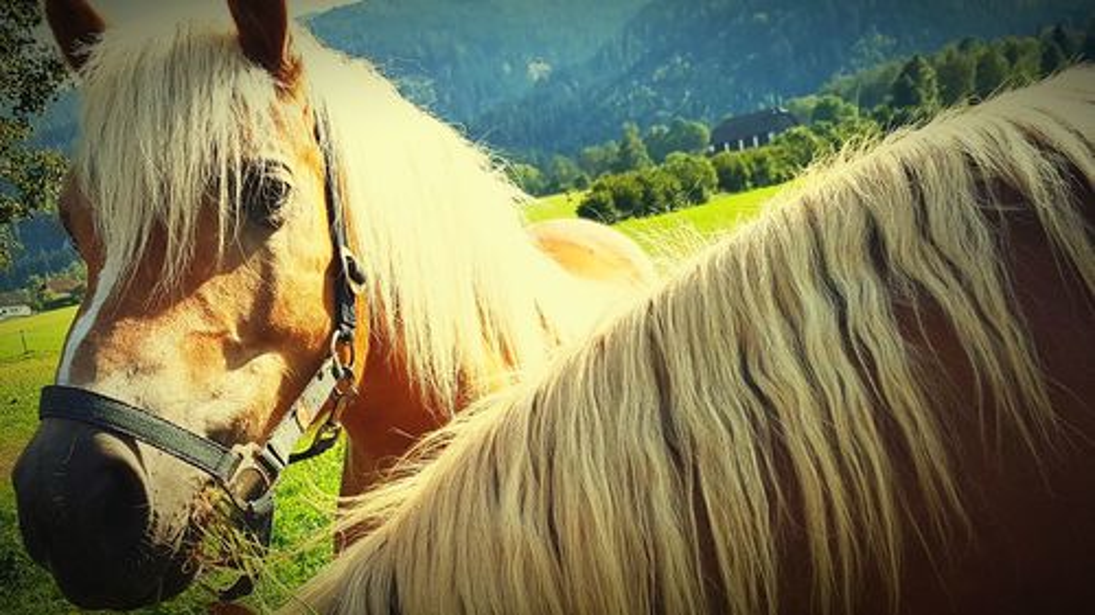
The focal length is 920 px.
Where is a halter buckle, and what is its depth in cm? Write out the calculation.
Pixel: (252, 476)
Edges: (241, 508), (263, 447)
Apparent span = √((263 - 241)² + (508 - 447)²) = 65 px
Real span ≈ 5.5 cm
Depth = focal length · real span / apparent span = 920 · 5.5 / 65 = 77.8 cm
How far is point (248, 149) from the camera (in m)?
0.795
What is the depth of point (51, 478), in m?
0.658
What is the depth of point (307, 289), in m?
0.821
